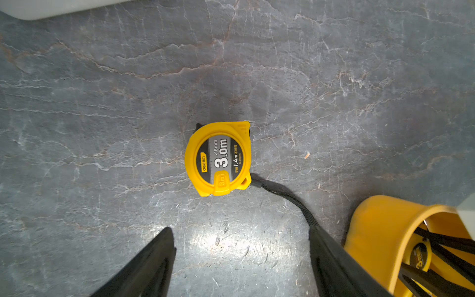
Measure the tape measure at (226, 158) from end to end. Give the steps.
True size ≈ 5.6 cm
Edge pixels: (184, 160), (250, 158)
Size in the image = sqrt((250 - 184)^2 + (160 - 158)^2) = 66 px
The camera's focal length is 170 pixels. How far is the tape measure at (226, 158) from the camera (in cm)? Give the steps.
Distance from the camera = focal length * true size / size in the image = 170 * 5.6 / 66 = 14.4 cm
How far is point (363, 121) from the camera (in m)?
0.207
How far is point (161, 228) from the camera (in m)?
0.163
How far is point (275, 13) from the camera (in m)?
0.174
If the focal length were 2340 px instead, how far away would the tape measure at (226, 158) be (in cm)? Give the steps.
Distance from the camera = focal length * true size / size in the image = 2340 * 5.6 / 66 = 198.5 cm
